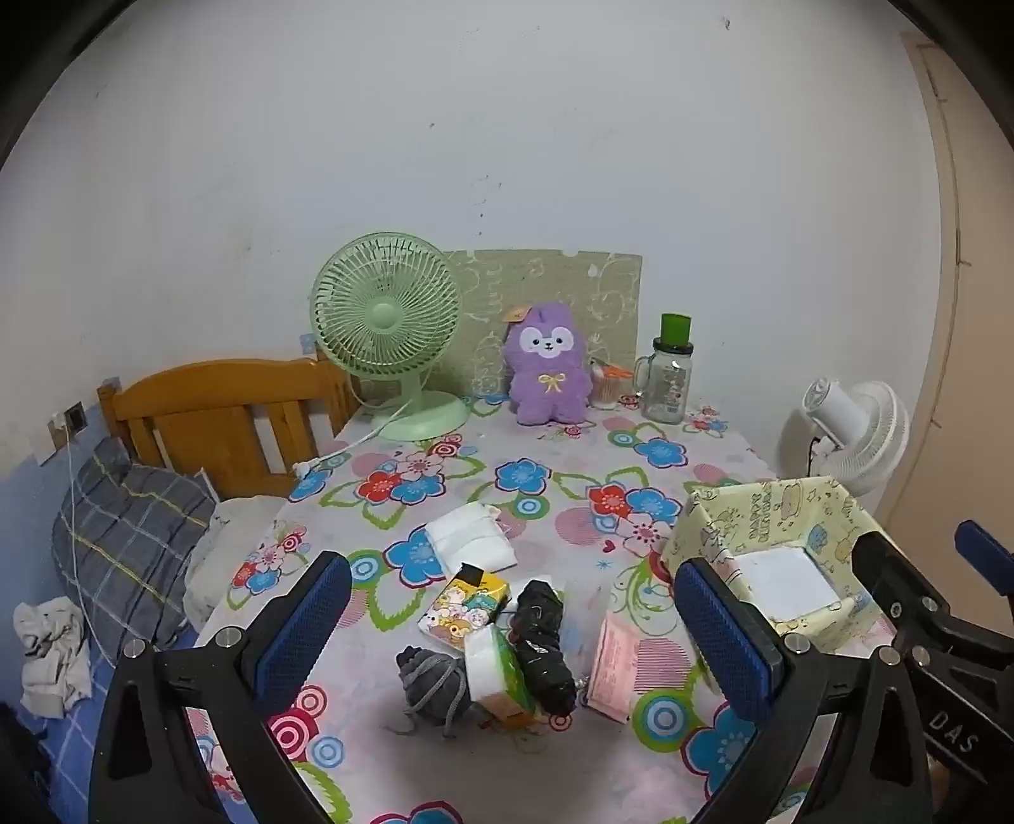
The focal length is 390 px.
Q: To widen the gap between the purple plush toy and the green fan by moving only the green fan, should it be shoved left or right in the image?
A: left
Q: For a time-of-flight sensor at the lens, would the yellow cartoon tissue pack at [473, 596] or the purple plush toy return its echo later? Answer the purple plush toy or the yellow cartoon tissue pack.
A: the purple plush toy
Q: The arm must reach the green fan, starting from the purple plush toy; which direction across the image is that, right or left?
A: left
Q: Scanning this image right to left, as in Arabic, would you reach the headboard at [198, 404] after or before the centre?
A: after
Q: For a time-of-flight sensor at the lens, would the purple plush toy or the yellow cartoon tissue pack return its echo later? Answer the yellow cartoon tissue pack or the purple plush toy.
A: the purple plush toy
